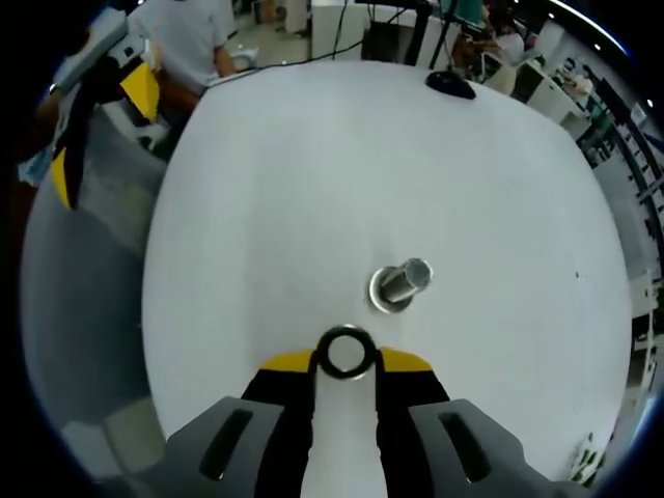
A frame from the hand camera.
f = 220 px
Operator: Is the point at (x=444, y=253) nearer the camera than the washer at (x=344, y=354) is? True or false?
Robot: False
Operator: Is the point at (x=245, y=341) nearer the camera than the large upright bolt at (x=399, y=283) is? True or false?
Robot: False
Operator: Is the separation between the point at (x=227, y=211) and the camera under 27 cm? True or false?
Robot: True
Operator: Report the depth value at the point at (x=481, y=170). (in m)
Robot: 0.224 m
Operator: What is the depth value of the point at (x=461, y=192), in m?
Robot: 0.209 m
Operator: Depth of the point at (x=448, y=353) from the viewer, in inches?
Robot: 6.2 in
